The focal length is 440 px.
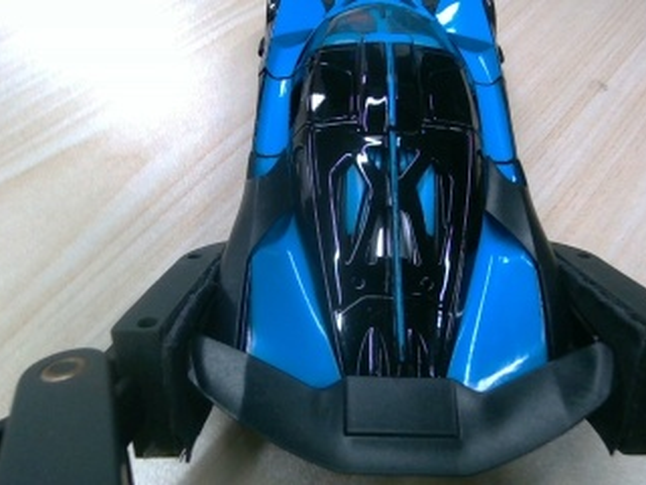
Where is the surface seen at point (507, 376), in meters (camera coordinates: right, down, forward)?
(0.028, 0.021, 0.066)

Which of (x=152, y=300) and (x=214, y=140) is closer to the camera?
(x=152, y=300)

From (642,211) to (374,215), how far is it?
93 mm

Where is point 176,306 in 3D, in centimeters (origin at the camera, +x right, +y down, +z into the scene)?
(-2.3, 1.0, 7.0)

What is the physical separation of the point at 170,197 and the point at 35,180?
0.133 feet

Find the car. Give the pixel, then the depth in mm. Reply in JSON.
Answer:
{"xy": [388, 182], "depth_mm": 76}

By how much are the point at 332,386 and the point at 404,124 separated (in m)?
0.048

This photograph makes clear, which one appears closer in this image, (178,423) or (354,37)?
(178,423)

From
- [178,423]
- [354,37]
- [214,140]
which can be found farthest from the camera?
[214,140]

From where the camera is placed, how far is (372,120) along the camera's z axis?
0.266ft

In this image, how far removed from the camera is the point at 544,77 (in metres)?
0.145

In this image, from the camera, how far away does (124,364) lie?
64mm

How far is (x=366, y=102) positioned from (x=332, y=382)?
0.051 meters

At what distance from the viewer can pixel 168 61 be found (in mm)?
152

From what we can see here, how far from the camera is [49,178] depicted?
12.9 cm

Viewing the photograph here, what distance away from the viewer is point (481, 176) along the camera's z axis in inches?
3.22

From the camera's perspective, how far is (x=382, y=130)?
0.263 feet

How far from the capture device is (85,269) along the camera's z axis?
11.5cm
